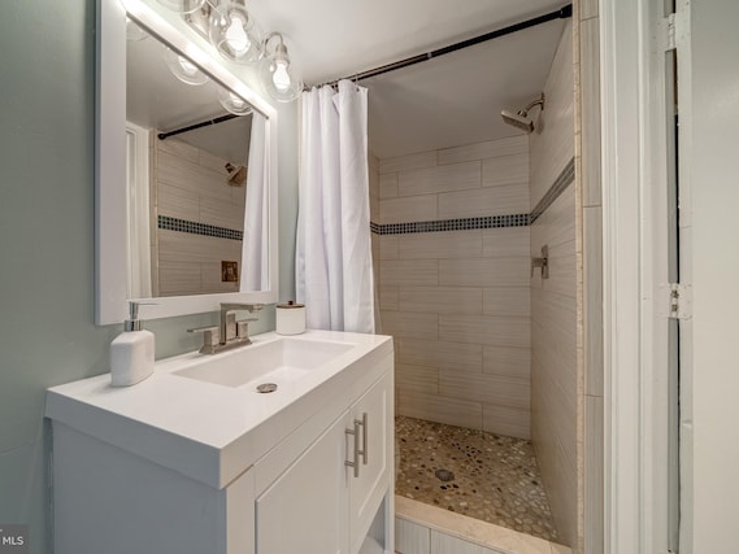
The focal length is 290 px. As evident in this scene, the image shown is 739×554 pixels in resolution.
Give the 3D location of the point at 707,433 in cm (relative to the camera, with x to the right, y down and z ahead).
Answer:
(79, 37, 72)

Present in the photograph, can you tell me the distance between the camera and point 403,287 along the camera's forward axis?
89.8 inches

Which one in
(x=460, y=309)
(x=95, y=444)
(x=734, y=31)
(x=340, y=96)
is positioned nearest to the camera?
(x=95, y=444)

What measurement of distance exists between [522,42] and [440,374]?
1.93 metres

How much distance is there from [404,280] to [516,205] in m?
0.93

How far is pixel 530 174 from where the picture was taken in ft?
6.24

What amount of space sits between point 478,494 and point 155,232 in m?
1.74

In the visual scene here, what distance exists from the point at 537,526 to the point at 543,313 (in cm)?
93

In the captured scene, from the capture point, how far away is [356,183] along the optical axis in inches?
50.5

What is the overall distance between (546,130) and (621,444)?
137 centimetres

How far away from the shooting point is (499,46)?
1.20 m

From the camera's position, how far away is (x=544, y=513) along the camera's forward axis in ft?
4.31

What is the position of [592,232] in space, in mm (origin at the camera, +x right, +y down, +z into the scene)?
(642, -128, 863)

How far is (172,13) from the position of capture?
81 centimetres

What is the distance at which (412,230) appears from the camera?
225 cm

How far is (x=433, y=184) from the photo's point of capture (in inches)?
86.5

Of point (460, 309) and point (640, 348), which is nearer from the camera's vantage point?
point (640, 348)

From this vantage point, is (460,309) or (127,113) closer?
(127,113)

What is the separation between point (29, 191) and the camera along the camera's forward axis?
51 cm

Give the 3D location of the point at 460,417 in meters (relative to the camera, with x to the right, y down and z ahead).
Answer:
(0.64, 1.01, 2.10)

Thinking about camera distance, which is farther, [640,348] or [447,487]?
[447,487]

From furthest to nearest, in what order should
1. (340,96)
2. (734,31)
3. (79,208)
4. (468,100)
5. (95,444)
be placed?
(468,100) > (340,96) > (734,31) > (79,208) > (95,444)

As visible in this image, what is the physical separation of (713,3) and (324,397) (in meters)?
1.29
